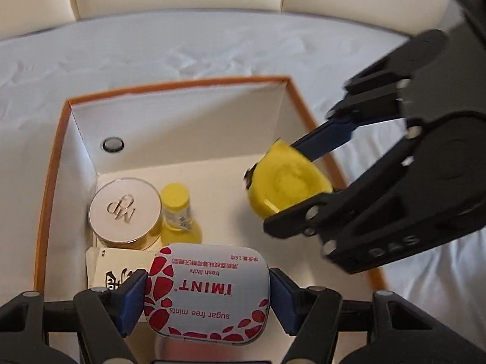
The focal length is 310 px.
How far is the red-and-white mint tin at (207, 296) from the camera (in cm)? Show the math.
Physical span ≈ 4.4 cm
Edge pixels: (204, 342), (211, 245)
Apparent span = √((211 − 204)² + (342 − 245)²) = 97 px
Distance from the camera = focal length × physical span / apparent span = 310 × 4.4 / 97 = 14.1 cm
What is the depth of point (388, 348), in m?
0.060
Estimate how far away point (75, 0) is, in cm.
53.5
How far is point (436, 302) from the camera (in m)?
0.259
